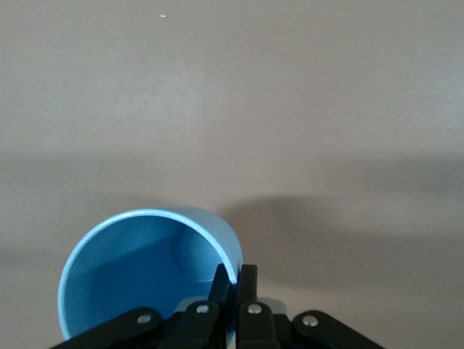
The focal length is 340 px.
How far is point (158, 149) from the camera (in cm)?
28.3
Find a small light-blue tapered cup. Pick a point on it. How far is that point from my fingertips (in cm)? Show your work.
Where the fingertips would meet: at (237, 297), depth ≈ 16.4 cm
Small light-blue tapered cup: at (154, 258), depth ≈ 20.7 cm
Ahead = object depth - fingertip depth = 20.7 - 16.4 = 4.3 cm
Right of the fingertips ≈ -5.4 cm
Down from the fingertips ≈ -0.8 cm
Straight-line distance = √(ahead² + right² + down²) = √(4.3² + (-5.4)² + (-0.8)²) = 6.9 cm
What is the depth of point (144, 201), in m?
0.289
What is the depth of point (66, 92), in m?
0.286
